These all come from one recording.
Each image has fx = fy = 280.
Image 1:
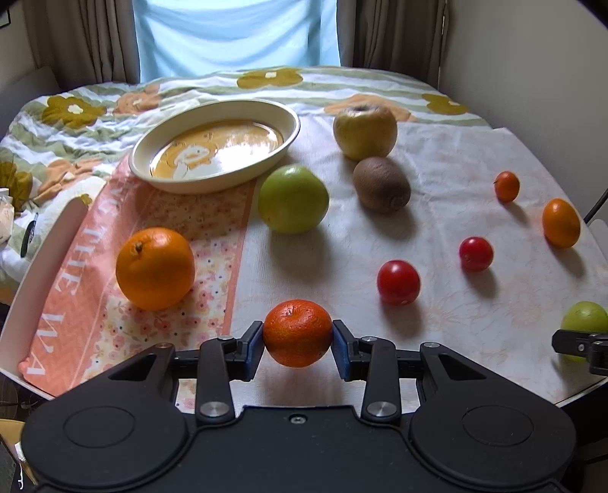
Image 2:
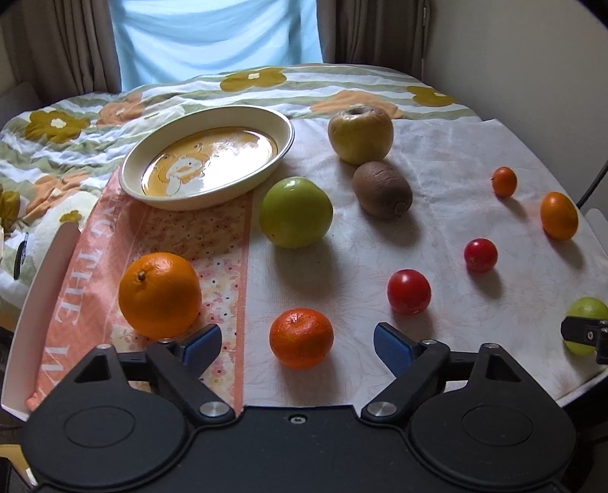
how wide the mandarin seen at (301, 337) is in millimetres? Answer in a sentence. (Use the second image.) To fit around the mandarin seen at (301, 337), the fingers should spread 39 millimeters.
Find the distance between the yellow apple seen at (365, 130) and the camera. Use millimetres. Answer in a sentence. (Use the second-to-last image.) From the look of it, the yellow apple seen at (365, 130) is 267 millimeters from the camera.
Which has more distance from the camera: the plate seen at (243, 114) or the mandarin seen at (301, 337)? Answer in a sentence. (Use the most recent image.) Looking at the mandarin seen at (301, 337) and the plate seen at (243, 114), the one further back is the plate.
